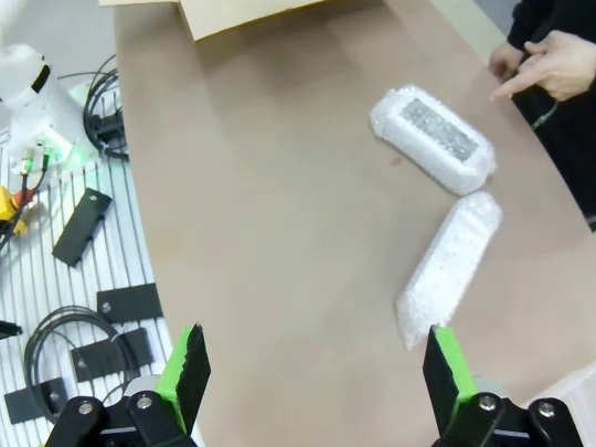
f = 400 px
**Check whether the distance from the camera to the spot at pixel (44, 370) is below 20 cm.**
nope

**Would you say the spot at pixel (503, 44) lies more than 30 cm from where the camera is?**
yep

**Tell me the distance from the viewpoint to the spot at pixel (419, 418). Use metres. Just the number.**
0.413

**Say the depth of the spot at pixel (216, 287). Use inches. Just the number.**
19.1

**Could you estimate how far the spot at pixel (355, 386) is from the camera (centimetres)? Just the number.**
43.3

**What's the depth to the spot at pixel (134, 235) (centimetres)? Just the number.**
67.3

